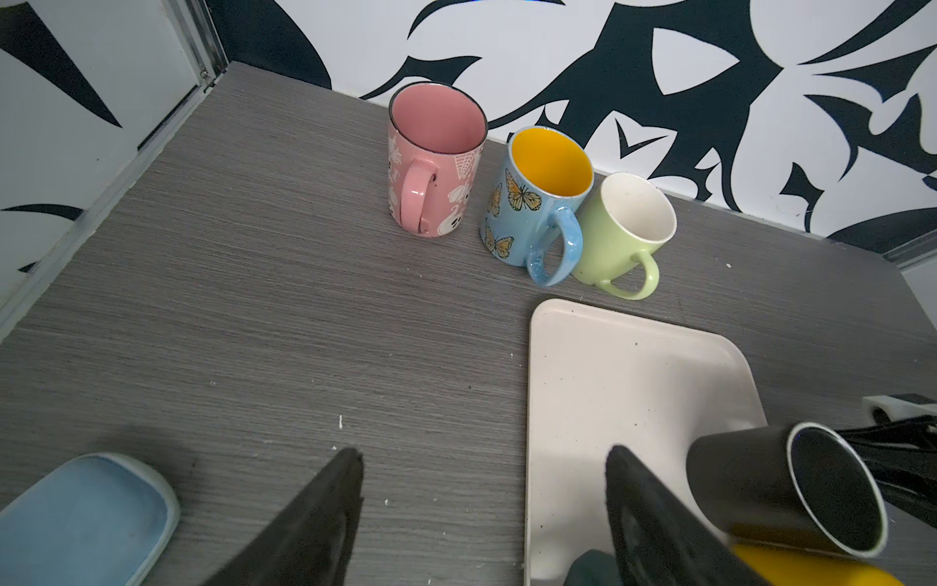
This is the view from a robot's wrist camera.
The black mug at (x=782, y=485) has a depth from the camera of 23.7 cm.
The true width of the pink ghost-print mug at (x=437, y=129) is 8.0 cm.
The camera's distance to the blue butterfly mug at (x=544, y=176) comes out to 34.9 cm.
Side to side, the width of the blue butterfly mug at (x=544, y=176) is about 8.4 cm.
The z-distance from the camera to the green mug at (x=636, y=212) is 36.1 cm.
